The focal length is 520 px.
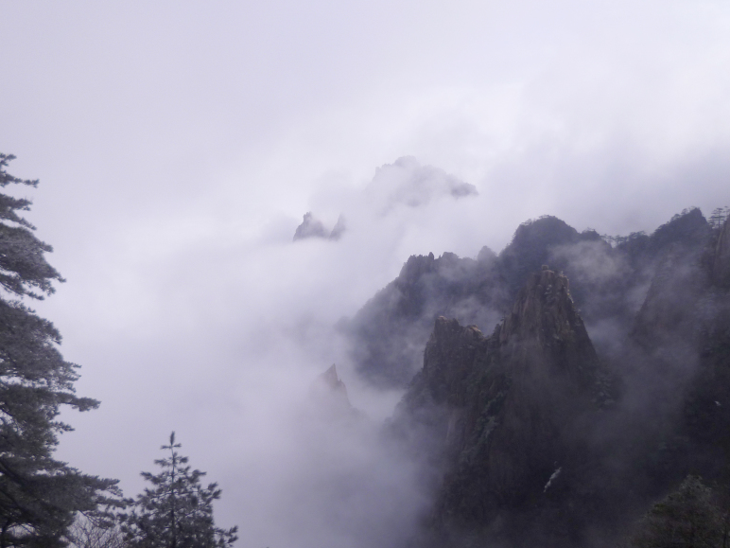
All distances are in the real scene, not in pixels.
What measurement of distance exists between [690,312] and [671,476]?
56.7 feet

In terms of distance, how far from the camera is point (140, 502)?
18005 millimetres

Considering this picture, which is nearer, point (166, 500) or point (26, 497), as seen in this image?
point (26, 497)

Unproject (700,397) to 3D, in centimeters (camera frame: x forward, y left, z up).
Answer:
(5375, -3198, -1185)

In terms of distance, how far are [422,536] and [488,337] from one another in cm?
2605

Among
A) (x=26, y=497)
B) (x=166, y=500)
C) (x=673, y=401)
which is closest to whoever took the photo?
(x=26, y=497)

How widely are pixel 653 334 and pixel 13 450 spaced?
64.4 m

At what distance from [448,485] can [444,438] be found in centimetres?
1210

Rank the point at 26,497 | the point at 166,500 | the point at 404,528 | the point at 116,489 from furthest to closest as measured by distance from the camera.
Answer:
the point at 404,528
the point at 166,500
the point at 116,489
the point at 26,497

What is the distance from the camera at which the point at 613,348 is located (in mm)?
74004

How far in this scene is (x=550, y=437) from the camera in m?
59.2

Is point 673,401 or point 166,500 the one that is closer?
point 166,500

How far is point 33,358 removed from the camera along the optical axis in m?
11.2

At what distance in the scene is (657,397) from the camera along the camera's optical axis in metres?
57.3

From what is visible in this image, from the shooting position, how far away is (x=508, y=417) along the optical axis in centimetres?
5996

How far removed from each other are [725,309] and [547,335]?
16.4m

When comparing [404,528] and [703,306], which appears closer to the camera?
[703,306]

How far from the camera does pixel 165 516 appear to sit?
17.7m

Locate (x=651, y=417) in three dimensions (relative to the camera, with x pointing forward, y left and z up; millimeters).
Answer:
(56374, -28879, -14533)

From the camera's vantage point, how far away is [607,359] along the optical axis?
66.6 m

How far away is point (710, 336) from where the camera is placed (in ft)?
181

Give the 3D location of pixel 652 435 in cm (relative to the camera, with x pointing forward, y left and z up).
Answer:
(5491, -2819, -1591)

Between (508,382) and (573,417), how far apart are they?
7368mm
